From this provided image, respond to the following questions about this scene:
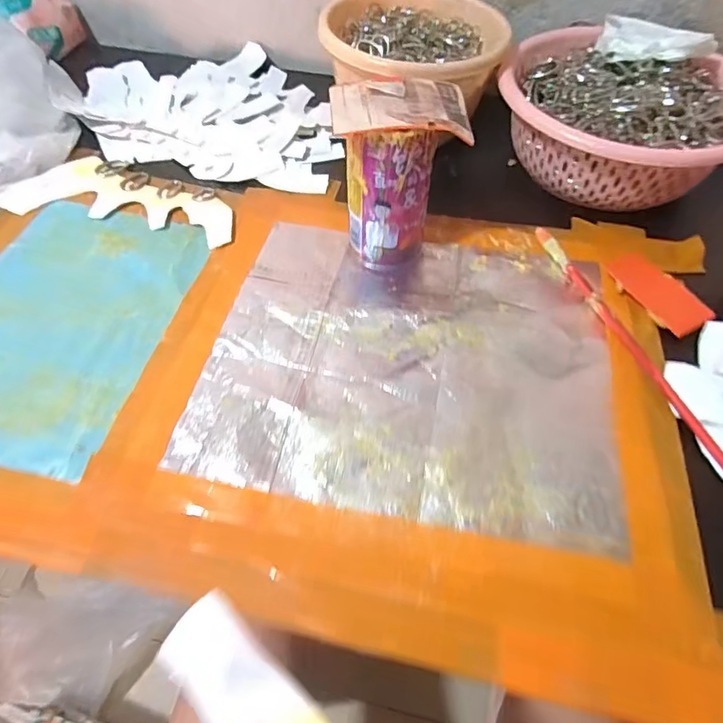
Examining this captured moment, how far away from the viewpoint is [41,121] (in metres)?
0.498

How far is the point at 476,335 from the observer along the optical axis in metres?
0.375

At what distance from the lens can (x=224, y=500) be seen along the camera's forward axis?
0.305 metres

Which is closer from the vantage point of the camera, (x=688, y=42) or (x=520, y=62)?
(x=688, y=42)

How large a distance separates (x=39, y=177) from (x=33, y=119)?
6.2 cm

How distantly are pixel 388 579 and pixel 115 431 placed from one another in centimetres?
19.8

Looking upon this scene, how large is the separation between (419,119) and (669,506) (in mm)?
291

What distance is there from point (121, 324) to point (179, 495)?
0.149 m

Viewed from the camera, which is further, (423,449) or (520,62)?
(520,62)

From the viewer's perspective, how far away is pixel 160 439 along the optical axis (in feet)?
1.072

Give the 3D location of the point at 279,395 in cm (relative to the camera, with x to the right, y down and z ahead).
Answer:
(-5.6, 2.3, 34.8)

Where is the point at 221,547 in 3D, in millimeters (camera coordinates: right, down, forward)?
(-82, 108, 294)

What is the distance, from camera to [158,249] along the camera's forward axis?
0.427 metres

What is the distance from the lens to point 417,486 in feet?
1.021

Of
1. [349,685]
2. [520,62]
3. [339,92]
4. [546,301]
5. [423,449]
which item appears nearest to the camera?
[423,449]

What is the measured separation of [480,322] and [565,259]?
103 millimetres

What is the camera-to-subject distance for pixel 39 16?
23.49 inches

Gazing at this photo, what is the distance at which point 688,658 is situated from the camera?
0.870 feet

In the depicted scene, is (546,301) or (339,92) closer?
(339,92)

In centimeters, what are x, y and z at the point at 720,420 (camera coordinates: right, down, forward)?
(24.1, 3.9, 33.9)

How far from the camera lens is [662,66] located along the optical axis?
43.2cm

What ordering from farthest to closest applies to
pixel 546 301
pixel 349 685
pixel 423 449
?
pixel 349 685 > pixel 546 301 > pixel 423 449

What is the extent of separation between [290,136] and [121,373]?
0.297 metres
